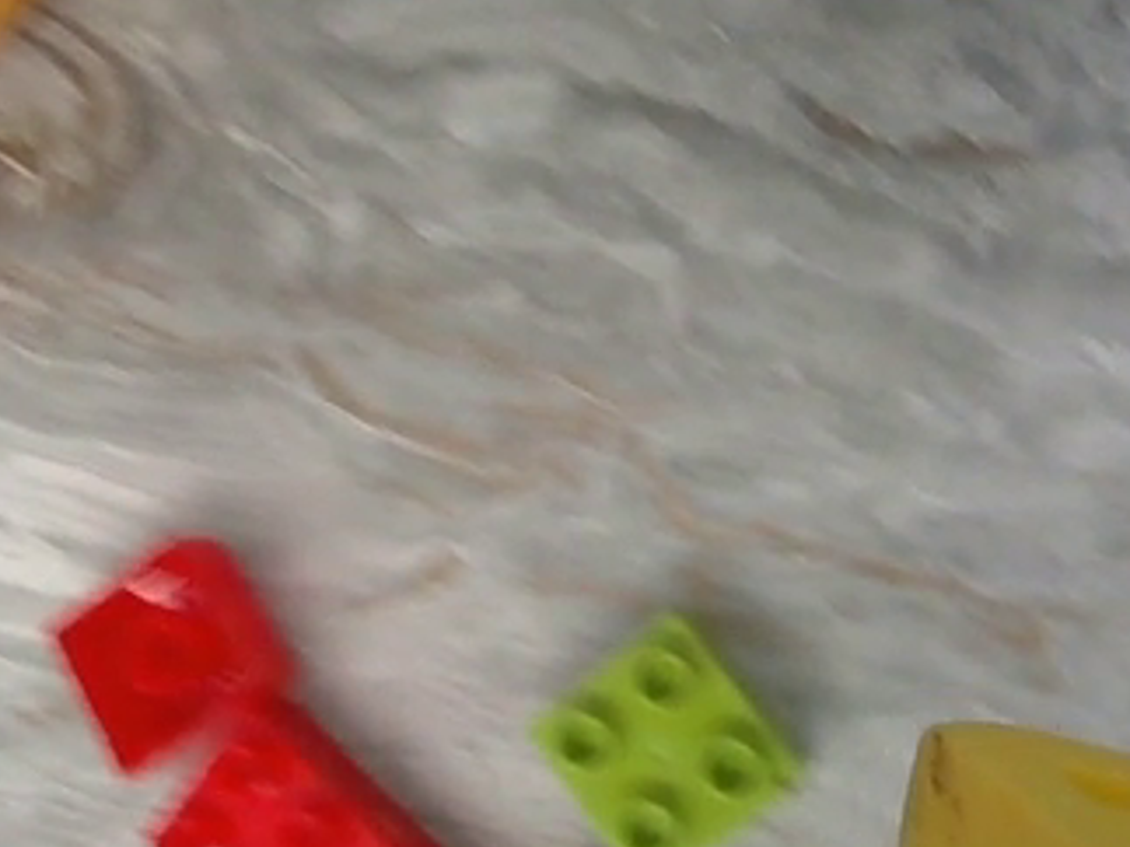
**If the square lime brick at (666,743) were turned to face away from the small red brick at (169,645), which way would it face in the image, right or left?**
right

**Stitching this image onto the left end of a panorama, would the small red brick at (169,645) sit nearer the stitch line than the far edge?**
no

